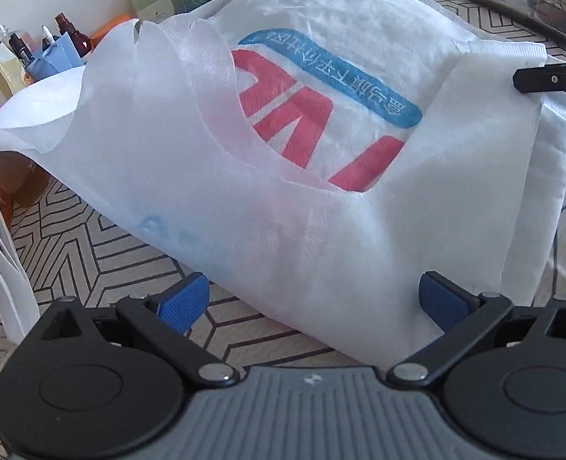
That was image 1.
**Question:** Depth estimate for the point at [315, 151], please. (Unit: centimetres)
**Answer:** From the viewpoint of this photo, the point at [315, 151] is 19.8 cm away.

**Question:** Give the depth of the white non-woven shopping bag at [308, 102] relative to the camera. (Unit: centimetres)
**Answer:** From where the picture was taken, the white non-woven shopping bag at [308, 102] is about 20.7 cm away.

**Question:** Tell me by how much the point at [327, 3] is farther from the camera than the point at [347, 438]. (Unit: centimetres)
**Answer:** Taking the point at [347, 438] as the reference, the point at [327, 3] is farther away by 19.3 cm.

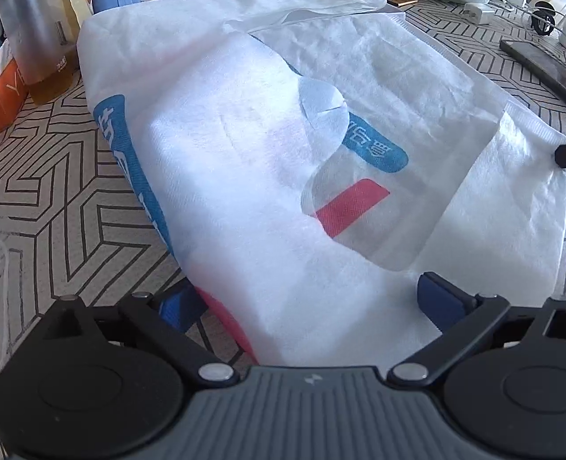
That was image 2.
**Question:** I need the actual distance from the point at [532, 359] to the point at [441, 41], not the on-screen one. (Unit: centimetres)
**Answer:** Going straight from the point at [532, 359] to the point at [441, 41] covers 38.9 cm.

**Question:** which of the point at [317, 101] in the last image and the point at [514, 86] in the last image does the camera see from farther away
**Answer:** Comparing the point at [514, 86] in the last image and the point at [317, 101] in the last image, the more distant object is the point at [514, 86] in the last image.

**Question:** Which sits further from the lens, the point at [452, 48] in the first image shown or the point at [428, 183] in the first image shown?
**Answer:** Of the point at [428, 183] in the first image shown and the point at [452, 48] in the first image shown, the more remote from the camera is the point at [452, 48] in the first image shown.

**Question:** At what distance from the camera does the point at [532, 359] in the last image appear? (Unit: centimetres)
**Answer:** The distance between the lens and the point at [532, 359] in the last image is 5.4 cm.

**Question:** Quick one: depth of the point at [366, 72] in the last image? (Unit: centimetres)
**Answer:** The point at [366, 72] in the last image is at a depth of 22.4 cm.

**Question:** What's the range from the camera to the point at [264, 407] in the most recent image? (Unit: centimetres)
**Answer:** Looking through the camera, the point at [264, 407] in the most recent image is about 5.5 cm away.

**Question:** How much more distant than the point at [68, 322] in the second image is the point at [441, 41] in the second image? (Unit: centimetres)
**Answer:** The point at [441, 41] in the second image is more remote from the camera than the point at [68, 322] in the second image by 23.5 cm.

